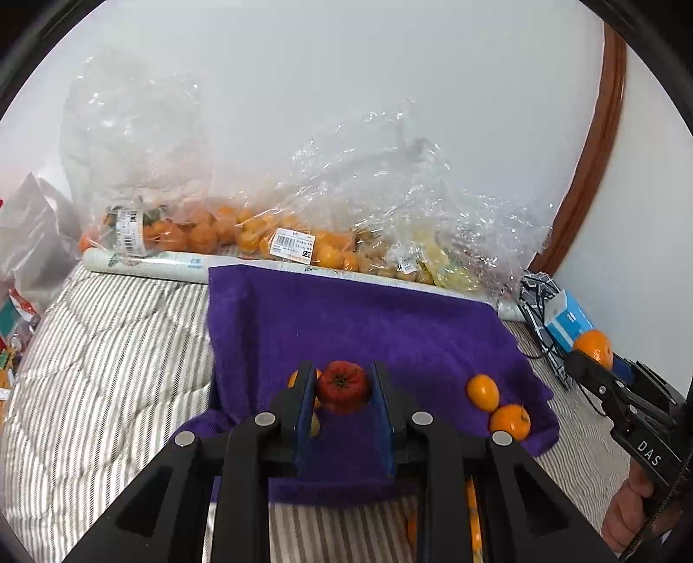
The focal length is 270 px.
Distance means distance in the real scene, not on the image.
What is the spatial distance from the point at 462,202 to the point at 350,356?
0.293 m

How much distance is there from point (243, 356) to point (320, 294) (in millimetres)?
111

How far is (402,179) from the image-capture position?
35.6cm

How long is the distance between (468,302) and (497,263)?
0.308ft

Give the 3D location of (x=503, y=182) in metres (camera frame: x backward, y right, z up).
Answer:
(-0.427, 0.324, 0.238)

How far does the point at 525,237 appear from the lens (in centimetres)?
55.2

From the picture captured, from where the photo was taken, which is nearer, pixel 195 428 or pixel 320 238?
pixel 195 428

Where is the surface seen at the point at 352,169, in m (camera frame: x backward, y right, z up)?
(-0.327, 0.014, 0.176)

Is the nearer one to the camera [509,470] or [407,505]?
[509,470]

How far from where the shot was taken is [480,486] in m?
0.059

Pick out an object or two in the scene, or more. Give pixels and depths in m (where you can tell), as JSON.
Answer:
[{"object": "purple towel", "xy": [346, 319], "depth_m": 0.285}, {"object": "striped bed", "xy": [108, 346]}]

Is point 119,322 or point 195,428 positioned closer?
point 195,428

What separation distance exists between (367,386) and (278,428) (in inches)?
1.84

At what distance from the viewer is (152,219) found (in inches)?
10.32

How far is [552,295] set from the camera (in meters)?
0.442

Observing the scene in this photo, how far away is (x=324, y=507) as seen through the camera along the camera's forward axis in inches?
5.69

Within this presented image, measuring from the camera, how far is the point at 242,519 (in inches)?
1.58

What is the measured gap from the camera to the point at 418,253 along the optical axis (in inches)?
13.67
